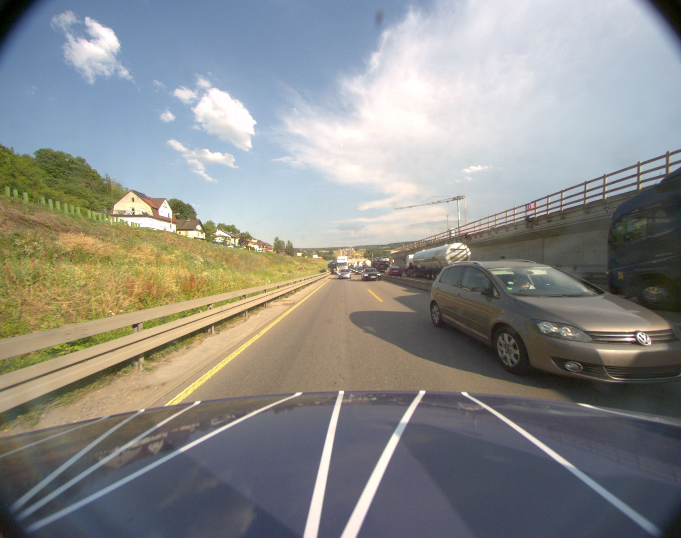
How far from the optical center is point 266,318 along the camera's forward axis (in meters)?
7.97

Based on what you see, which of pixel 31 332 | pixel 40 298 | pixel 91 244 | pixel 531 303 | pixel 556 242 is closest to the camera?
pixel 531 303

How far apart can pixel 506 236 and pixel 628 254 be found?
666 inches

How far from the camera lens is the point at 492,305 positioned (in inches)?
161

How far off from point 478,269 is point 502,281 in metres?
0.55

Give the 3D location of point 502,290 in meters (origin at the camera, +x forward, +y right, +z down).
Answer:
(5.30, 3.56, 0.41)

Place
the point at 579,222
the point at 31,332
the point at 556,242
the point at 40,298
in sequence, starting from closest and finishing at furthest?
the point at 31,332, the point at 40,298, the point at 579,222, the point at 556,242

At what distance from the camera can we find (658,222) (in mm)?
6710

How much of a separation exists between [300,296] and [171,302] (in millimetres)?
6386

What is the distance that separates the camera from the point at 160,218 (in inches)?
2345

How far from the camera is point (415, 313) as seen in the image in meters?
8.46

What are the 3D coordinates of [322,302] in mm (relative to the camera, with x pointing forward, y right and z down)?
(11608, -957, 1506)

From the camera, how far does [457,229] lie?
106 feet

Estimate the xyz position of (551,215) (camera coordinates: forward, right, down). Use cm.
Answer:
(1765, 1545, -413)

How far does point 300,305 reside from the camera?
1105cm

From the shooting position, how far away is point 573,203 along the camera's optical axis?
1575cm

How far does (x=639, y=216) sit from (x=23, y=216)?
79.9ft

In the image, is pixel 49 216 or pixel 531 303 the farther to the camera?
pixel 49 216

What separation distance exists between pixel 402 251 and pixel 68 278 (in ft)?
203

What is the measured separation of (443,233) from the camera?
36.3 metres

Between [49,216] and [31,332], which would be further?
[49,216]

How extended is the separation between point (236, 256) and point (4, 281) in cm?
3456

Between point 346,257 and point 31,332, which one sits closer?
point 31,332
